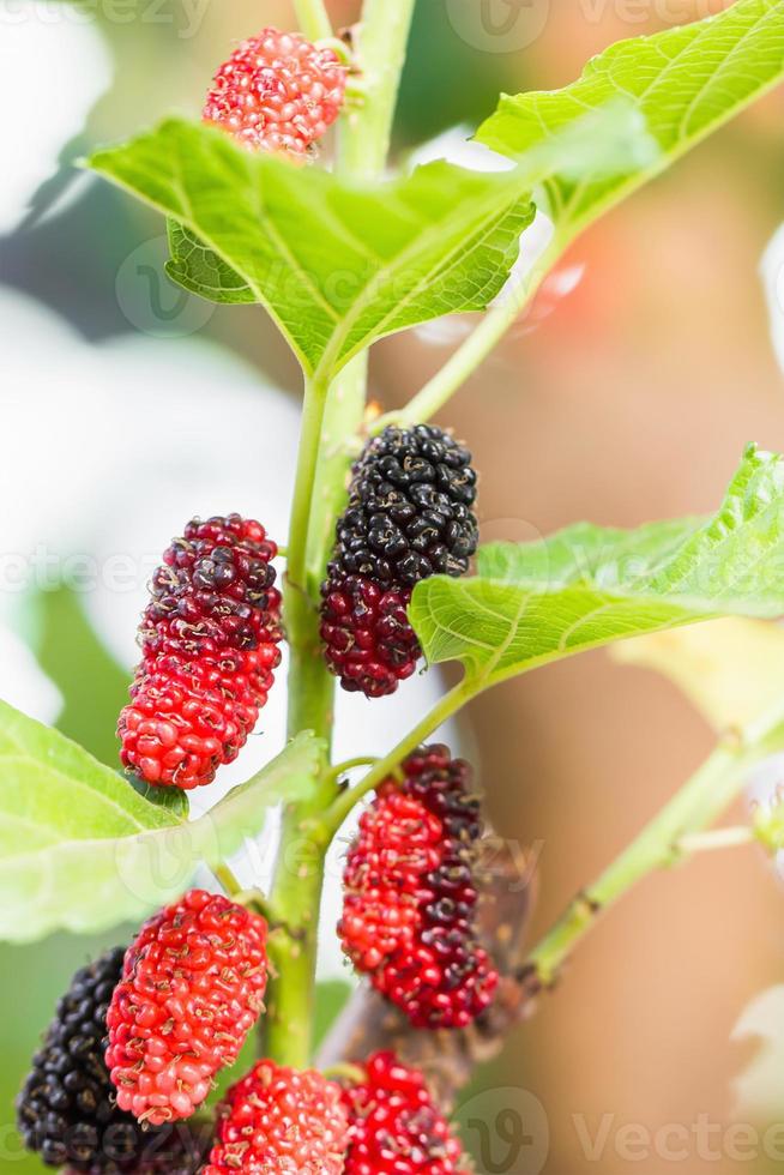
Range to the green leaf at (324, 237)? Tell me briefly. About 143 mm from the camera.
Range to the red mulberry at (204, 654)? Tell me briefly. About 165 mm from the camera.
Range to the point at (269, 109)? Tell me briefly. About 168 mm from the camera.
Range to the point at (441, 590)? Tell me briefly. About 156 mm from the camera.
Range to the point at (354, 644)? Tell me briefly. About 167 mm from the camera.
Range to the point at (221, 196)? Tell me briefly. About 143 mm from the camera.
